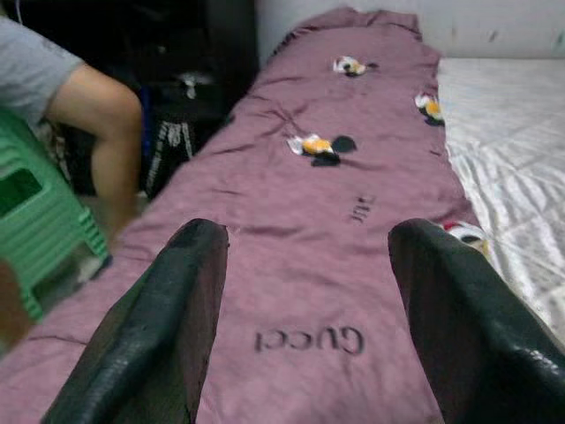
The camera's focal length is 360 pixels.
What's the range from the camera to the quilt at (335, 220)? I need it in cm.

49.7 cm

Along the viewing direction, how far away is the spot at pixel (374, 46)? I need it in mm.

1055 mm

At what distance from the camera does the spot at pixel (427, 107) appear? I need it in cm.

77.2 cm

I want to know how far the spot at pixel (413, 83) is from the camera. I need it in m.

0.886 m

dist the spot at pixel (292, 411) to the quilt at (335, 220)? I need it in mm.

279 mm

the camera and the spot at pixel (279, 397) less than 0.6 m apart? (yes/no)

yes

